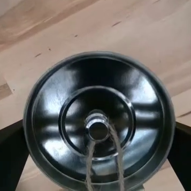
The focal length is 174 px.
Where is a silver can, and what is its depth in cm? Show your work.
Pixel: (69, 94)
Opposite edges: (23, 121), (174, 121)
Size in the image = 174 - 23 = 151 px
Real size ~ 7.8 cm
Depth = focal length * real size / size in the image = 174 * 7.8 / 151 = 9.0 cm
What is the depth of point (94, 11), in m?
0.16
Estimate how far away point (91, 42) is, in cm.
16.3
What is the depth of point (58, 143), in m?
0.09
